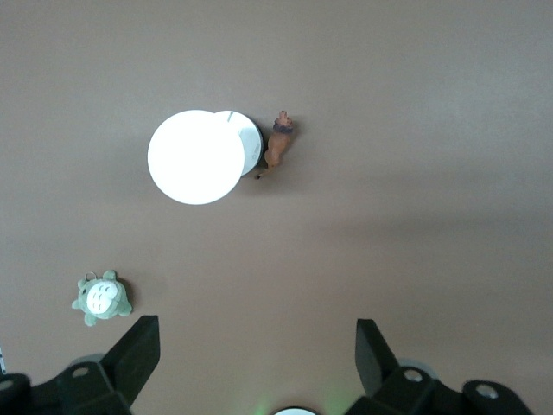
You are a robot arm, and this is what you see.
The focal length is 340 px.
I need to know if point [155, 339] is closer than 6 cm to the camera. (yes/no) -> no
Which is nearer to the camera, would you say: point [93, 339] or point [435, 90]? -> point [435, 90]
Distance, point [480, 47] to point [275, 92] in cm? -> approx. 36.0 cm
